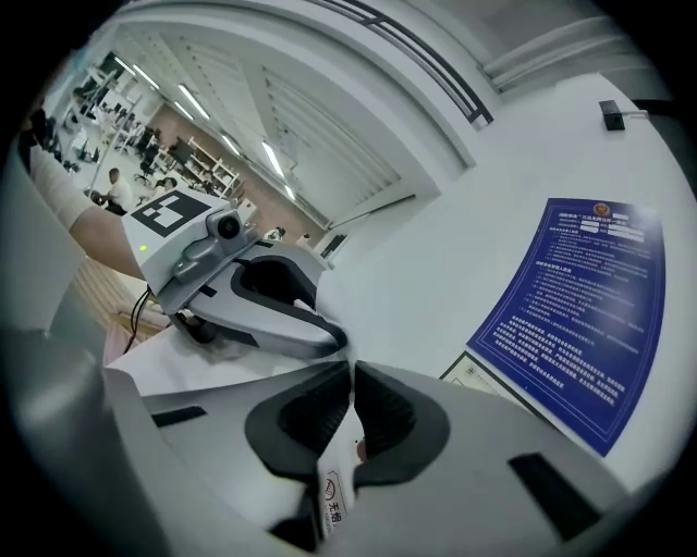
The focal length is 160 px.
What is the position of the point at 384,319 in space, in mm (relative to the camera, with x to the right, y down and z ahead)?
(104, 125, 521)

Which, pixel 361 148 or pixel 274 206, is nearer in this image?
pixel 361 148

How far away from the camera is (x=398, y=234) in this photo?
2.995ft

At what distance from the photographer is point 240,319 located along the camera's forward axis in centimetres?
8.3

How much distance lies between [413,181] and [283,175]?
281.2cm

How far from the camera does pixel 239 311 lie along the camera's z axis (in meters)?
0.086

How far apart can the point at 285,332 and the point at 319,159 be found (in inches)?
108.04

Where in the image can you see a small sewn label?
(326, 502)

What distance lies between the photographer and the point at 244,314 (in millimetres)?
86

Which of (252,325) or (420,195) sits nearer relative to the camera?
(252,325)

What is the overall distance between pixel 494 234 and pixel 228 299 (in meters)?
0.561

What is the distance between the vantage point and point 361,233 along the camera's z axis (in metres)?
1.720

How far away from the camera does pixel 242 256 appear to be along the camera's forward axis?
119 millimetres

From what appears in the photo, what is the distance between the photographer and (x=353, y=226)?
3.114 m

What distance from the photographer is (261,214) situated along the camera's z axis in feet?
17.888

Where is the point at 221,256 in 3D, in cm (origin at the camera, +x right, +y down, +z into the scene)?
(-10.3, -1.9, 10.9)

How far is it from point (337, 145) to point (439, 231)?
1644 millimetres

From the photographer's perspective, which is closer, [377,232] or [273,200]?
[377,232]
